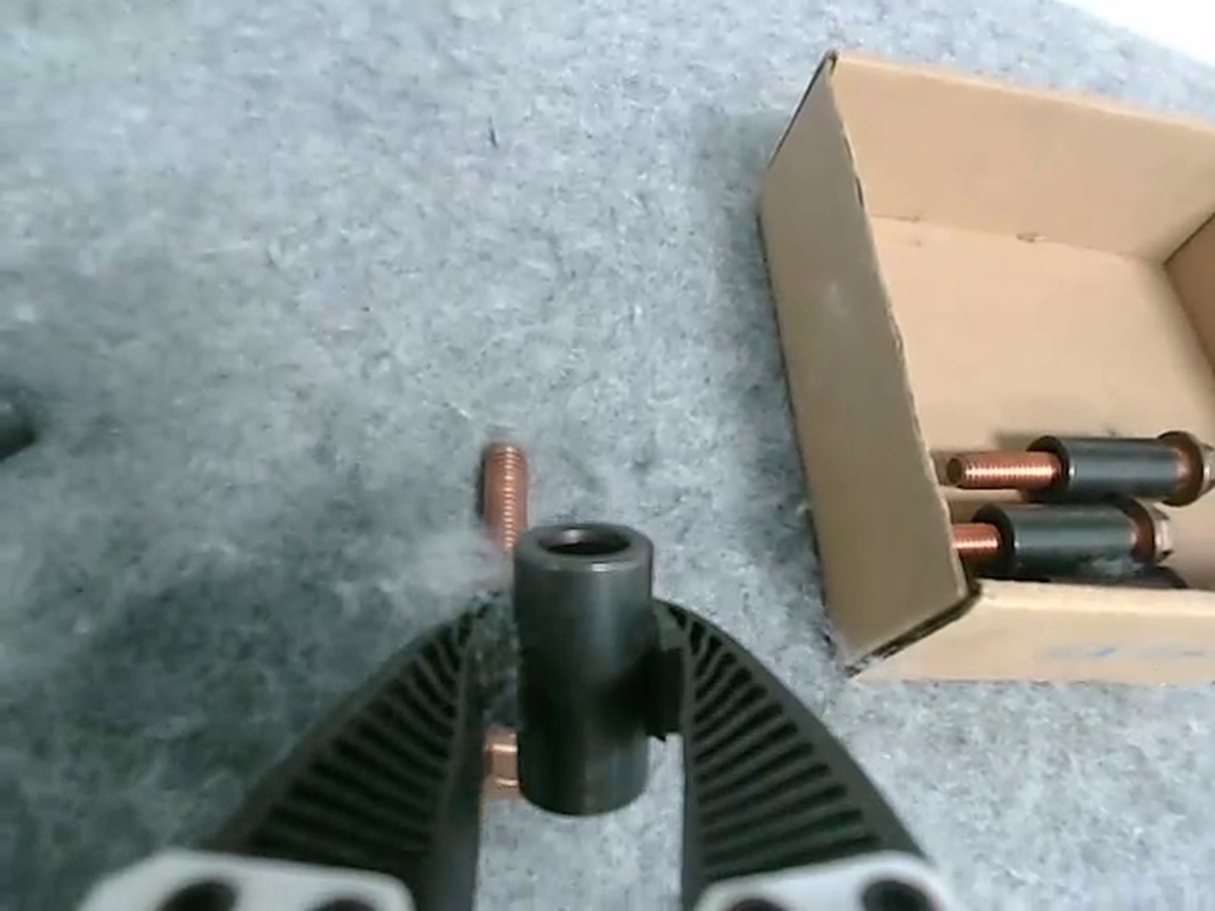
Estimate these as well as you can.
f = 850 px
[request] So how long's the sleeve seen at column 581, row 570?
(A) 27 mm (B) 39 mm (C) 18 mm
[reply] B
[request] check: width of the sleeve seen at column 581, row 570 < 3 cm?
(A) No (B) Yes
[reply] B
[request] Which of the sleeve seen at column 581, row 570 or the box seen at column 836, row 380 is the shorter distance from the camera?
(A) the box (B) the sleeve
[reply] B
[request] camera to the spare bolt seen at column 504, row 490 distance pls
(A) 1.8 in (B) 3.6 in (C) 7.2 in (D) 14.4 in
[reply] C
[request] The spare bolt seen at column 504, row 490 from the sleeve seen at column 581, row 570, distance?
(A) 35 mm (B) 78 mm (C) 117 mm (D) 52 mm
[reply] B
